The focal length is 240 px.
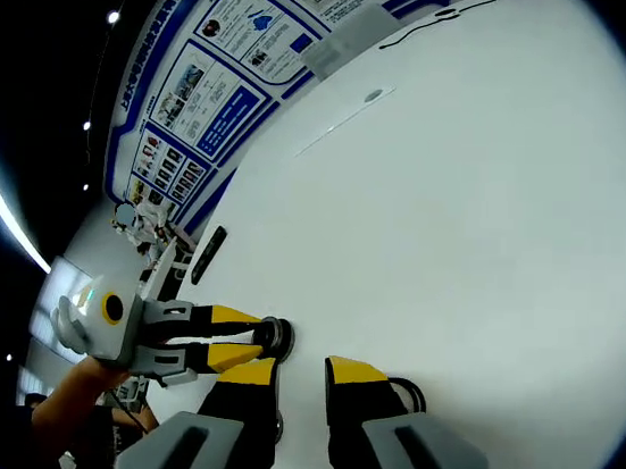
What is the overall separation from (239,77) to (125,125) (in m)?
1.724

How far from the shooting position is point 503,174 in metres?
0.128

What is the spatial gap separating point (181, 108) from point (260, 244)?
8.362ft

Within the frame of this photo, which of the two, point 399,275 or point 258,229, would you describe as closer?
point 399,275

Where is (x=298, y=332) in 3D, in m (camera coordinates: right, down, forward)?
(-0.012, 0.085, 0.198)

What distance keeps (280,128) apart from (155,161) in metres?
2.733

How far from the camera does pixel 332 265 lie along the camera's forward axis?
0.216 metres

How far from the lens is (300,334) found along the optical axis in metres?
0.193

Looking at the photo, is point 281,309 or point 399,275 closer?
point 399,275

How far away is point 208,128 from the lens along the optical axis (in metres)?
2.270

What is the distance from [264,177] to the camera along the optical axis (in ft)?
1.867

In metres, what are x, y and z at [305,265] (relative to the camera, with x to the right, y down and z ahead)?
(-0.008, 0.032, 0.246)

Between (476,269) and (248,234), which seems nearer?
(476,269)

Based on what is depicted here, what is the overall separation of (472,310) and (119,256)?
4606 millimetres

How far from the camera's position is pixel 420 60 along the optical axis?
1.071 feet

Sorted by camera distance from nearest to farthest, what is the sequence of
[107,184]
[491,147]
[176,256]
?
[491,147] < [176,256] < [107,184]

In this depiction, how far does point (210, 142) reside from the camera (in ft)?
7.899

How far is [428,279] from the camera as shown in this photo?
13.9 centimetres

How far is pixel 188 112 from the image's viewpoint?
2.099 m

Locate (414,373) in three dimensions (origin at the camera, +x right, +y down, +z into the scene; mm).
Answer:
(58, 77, 110)

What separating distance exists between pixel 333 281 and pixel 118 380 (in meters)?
0.241

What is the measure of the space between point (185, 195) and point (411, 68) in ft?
11.203

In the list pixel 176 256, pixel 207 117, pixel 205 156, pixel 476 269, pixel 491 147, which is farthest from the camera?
pixel 205 156
